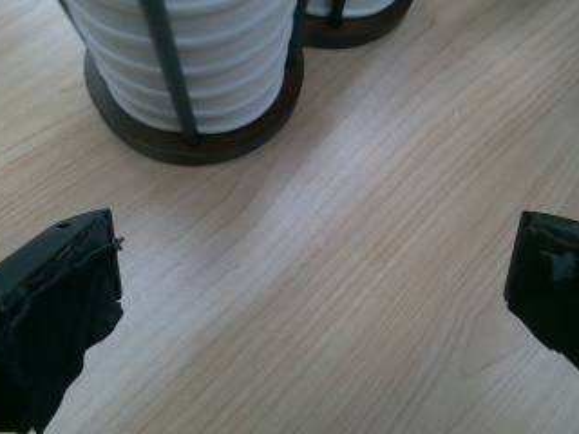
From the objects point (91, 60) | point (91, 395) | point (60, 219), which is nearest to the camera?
point (91, 395)

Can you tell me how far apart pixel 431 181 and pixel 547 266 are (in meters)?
0.12

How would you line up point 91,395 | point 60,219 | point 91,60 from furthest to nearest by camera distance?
point 91,60 > point 60,219 > point 91,395

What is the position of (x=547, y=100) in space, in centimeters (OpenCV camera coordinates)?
(14.3, -6.5, 22.4)

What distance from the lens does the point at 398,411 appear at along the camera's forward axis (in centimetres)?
15.9

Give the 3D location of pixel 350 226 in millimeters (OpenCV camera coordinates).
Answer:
(28, 5, 183)

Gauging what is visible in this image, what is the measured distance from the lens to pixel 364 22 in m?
0.21

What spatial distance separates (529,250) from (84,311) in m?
0.09

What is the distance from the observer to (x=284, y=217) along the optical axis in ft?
0.59

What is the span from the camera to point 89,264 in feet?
0.25

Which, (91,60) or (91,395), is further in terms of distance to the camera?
(91,60)

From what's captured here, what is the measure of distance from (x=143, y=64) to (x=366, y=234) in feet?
0.38

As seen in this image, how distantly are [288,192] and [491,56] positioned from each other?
14.9 centimetres

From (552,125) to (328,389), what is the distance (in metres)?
0.18

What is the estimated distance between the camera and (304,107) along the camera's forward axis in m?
0.20

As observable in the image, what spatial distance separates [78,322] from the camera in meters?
0.07

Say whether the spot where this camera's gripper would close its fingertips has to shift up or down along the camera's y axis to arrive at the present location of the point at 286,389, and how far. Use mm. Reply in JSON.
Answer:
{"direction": "down", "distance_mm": 61}

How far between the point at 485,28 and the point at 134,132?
8.29 inches

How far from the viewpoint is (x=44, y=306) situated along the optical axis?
63mm

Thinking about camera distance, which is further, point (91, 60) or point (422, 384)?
point (91, 60)

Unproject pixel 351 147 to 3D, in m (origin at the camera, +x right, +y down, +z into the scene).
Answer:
(0.031, -0.035, 0.198)

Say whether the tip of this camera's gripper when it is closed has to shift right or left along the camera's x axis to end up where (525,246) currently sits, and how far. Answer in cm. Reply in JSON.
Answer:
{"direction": "right", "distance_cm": 4.3}

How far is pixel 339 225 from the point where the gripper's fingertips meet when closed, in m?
0.07

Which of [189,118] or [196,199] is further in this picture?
[196,199]

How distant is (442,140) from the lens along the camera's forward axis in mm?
207

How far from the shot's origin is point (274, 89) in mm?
178

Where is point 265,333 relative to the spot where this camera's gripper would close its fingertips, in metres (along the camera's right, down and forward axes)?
(-0.015, 0.041, 0.049)
